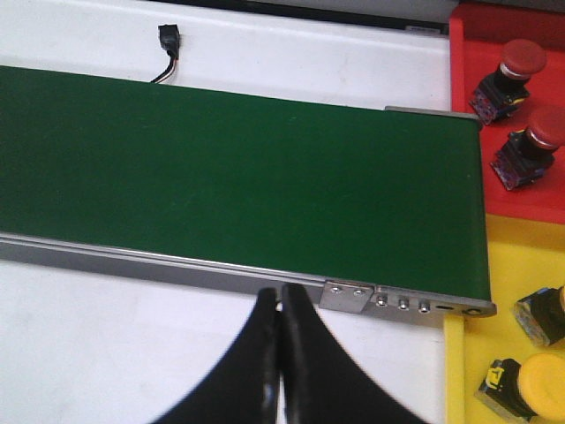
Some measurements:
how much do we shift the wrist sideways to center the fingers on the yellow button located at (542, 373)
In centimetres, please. 15.2 cm to the right
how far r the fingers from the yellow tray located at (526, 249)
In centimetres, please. ~33.0 cm
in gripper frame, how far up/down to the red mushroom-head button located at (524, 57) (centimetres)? 5.5 cm up
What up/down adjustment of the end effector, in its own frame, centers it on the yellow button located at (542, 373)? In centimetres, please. 11.5 cm down
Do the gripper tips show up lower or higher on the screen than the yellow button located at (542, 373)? higher
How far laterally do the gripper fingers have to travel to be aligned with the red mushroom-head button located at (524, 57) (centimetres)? 20.2 cm to the right
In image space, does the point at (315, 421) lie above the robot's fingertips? no
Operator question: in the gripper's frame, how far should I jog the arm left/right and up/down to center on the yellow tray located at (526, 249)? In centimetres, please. 20.5 cm to the right and 9.8 cm down
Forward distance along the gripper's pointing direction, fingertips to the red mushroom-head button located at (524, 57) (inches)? ~11.5 in
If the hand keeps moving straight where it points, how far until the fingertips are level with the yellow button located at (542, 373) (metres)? ~0.111 m
